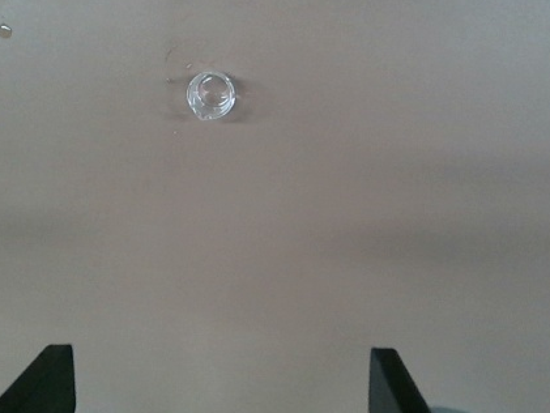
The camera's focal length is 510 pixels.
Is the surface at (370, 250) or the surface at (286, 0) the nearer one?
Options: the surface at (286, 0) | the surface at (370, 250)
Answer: the surface at (286, 0)
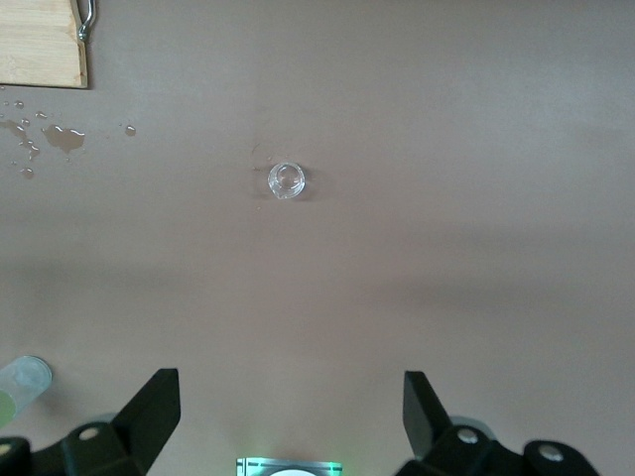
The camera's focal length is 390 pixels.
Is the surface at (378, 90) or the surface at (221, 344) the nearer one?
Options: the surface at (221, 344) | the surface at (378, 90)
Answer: the surface at (378, 90)
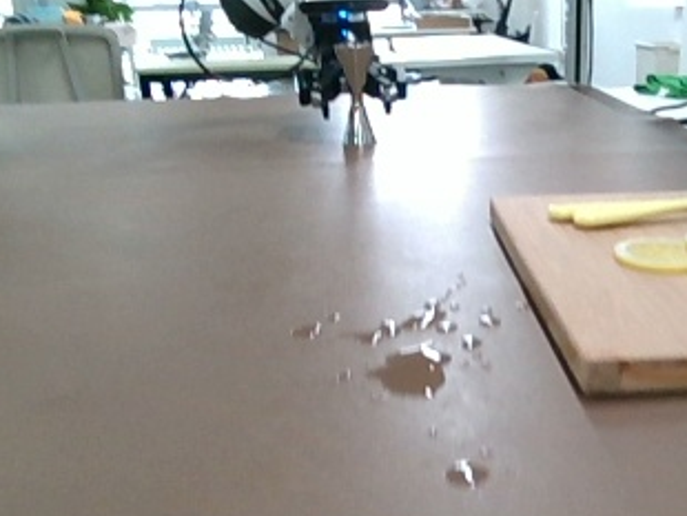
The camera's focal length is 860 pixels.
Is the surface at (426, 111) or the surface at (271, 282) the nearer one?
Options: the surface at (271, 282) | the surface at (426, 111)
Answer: the surface at (271, 282)
